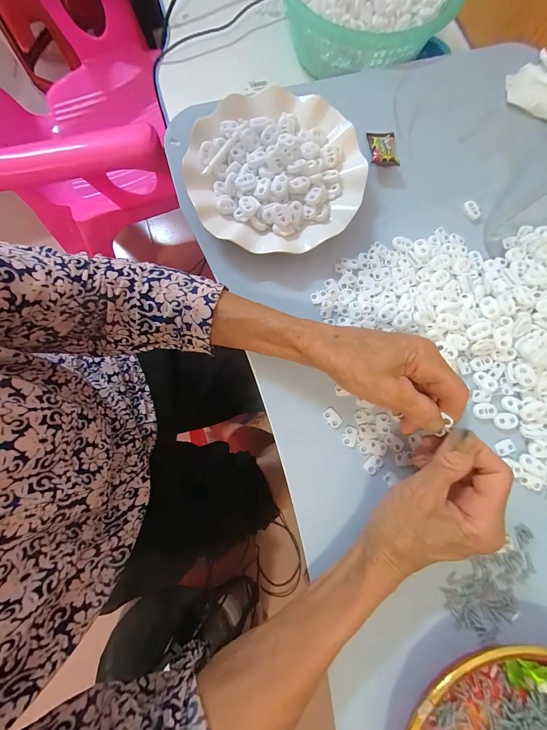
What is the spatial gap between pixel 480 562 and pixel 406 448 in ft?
0.369

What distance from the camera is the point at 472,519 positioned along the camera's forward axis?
8.46 inches

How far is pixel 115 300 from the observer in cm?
25.8

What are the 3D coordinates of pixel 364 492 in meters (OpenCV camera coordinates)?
(0.083, 0.114, 0.286)

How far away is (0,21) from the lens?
100.3 cm

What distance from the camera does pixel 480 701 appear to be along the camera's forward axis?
262mm

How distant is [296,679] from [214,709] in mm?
61

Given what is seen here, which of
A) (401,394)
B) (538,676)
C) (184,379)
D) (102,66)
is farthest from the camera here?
(102,66)

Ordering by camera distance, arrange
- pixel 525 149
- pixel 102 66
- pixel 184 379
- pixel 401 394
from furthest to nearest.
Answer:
pixel 102 66 > pixel 184 379 > pixel 525 149 > pixel 401 394

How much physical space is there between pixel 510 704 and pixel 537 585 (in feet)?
0.295

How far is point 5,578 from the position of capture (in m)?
0.206

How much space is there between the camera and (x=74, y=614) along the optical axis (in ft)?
0.863

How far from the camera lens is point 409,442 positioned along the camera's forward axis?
29.3 cm

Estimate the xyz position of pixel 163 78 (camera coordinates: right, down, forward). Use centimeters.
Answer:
(-18.6, -48.7, 46.3)

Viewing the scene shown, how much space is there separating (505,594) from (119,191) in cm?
79.9

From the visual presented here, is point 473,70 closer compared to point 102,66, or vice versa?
point 473,70

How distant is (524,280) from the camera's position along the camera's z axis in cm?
29.8

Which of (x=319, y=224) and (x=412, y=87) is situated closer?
(x=319, y=224)

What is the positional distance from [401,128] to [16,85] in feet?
4.890

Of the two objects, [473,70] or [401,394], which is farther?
[473,70]

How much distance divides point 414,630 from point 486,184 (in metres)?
0.454

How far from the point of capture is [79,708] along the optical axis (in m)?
0.244

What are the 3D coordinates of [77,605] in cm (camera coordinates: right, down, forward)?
(-16.8, 20.2, 26.9)
